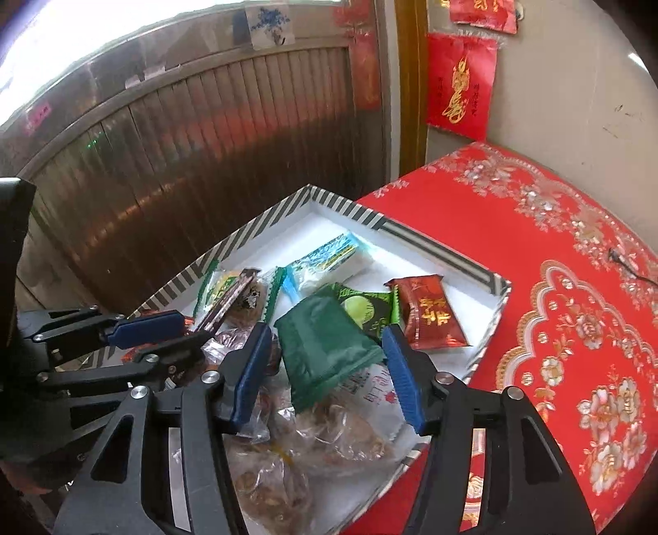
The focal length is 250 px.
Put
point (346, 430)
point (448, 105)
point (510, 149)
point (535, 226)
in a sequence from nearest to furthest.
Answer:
point (346, 430) → point (535, 226) → point (510, 149) → point (448, 105)

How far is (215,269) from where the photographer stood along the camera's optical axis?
21.6cm

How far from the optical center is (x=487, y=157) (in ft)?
1.220

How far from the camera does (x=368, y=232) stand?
0.239 meters

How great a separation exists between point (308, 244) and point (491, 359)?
0.653ft

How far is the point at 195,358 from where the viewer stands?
122 millimetres

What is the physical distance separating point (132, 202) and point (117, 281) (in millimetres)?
136

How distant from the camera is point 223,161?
1.157 ft

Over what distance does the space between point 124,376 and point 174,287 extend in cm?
13.5

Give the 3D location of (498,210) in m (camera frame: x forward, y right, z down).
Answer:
(0.268, 0.225, -0.077)

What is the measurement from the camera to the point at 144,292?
36.0cm

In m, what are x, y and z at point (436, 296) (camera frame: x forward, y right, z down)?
(0.168, 0.079, 0.020)

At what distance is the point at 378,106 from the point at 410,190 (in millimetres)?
335

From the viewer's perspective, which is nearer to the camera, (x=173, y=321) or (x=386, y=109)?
(x=173, y=321)

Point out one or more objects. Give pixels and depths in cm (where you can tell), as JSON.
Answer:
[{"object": "dark green packet", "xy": [325, 350], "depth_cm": 12.5}, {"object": "red packet", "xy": [428, 313], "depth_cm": 15.9}, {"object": "red patterned cloth", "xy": [575, 288]}]

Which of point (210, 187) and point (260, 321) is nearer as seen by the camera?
point (260, 321)

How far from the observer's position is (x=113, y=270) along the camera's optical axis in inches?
11.80

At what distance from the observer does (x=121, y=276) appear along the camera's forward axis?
31.5 centimetres
